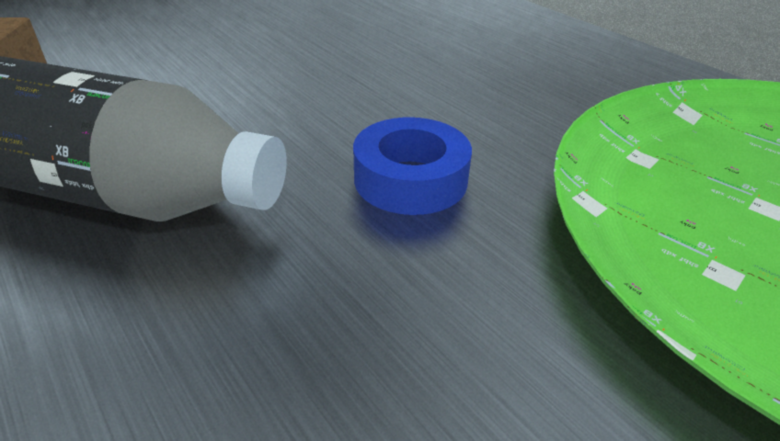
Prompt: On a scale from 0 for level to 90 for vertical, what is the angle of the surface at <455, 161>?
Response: 0 deg

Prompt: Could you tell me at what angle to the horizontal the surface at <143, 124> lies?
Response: 42 deg

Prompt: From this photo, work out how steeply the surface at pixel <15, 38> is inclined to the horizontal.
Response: 90 deg

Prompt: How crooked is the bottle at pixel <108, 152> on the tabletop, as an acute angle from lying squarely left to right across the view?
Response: 17 deg

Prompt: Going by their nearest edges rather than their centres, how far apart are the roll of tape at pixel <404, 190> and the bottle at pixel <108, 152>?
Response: 3.3 cm

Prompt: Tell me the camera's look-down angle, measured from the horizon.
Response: 39 deg

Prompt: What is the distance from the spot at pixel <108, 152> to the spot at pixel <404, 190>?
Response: 11.8 cm

